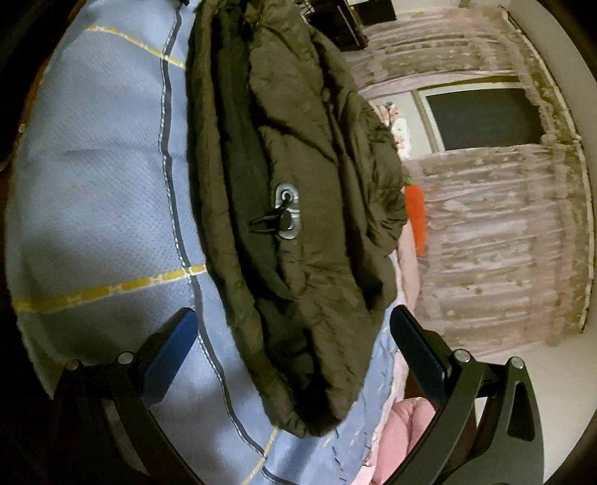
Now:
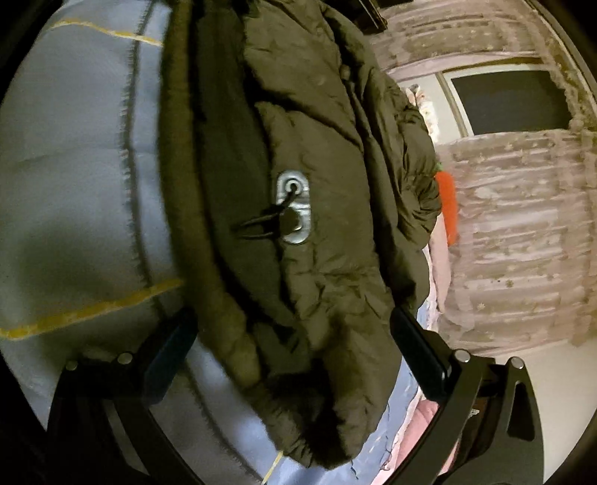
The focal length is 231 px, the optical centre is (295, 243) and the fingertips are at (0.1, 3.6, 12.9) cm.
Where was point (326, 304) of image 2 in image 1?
[311, 288]
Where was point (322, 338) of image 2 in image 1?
[310, 313]
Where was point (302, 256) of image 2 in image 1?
[293, 249]
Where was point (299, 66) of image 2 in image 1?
[291, 94]
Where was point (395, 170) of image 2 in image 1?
[365, 184]
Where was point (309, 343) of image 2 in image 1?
[302, 314]
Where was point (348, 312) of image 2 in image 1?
[328, 297]
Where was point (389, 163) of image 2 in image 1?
[360, 178]
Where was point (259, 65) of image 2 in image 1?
[262, 94]
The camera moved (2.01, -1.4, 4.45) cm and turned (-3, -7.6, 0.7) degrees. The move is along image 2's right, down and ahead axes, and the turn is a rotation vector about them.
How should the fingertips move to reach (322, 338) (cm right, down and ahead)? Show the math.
Match in image 1: (310, 313)
Lens distortion: too large to triangulate
Depth by eye ≈ 14.3 cm
Right of the camera ≈ 1.8 cm
Down from the camera ≈ 6.3 cm
From the fingertips = (right, down, depth) - fingertips = (1.8, 6.3, 14.3) - (0.1, 3.6, 12.9) = (1.7, 2.7, 1.4) cm
Would closing now pinch that exact spot? no
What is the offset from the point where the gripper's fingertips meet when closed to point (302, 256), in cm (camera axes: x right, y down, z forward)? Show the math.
Match in image 1: (293, 249)
Lens distortion: small
Corrected for the turn = (293, 249) rotated by (3, 7.6, -0.7) degrees = (324, 237)
Disparity in x = 324 - 302 = 22 px
Pixels from centre = 324 - 295 = 29 px
Depth = (focal length * move right - pixels from centre * move ahead) / disparity = (231 * 2.01 - 29 * 4.45) / 22 = (464.31 - 129.05) / 22 = 335.26 / 22 = 15.2 cm
Right of the camera = (x - centre x) * depth / focal length = (302 - 295) * 15.2 / 231 = 0.5 cm
Down from the camera = (y - centre y) * depth / focal length = (256 - 243) * 15.2 / 231 = 0.9 cm
From the fingertips = (right, down, depth) - fingertips = (0.5, 0.9, 15.2) - (0.1, 3.6, 12.9) = (0.4, -2.7, 2.3) cm
Would closing now pinch that exact spot? no
